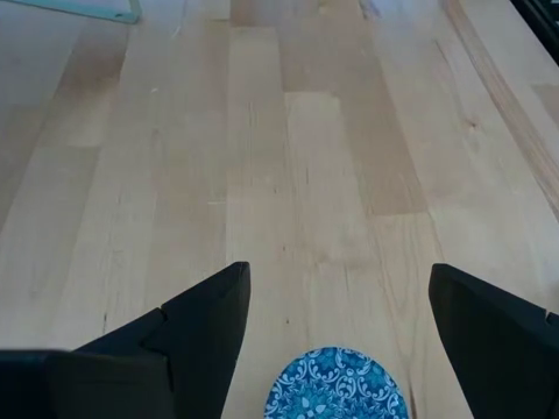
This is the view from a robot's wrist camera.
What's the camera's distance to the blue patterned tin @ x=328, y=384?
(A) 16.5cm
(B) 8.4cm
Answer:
A
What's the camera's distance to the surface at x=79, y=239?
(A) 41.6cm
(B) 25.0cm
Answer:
B
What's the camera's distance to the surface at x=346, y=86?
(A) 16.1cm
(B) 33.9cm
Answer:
B
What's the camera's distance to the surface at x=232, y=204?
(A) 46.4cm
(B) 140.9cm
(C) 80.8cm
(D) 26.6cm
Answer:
D
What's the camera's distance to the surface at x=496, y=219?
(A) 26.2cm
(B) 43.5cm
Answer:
A
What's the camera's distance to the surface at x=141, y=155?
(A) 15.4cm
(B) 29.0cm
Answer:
B
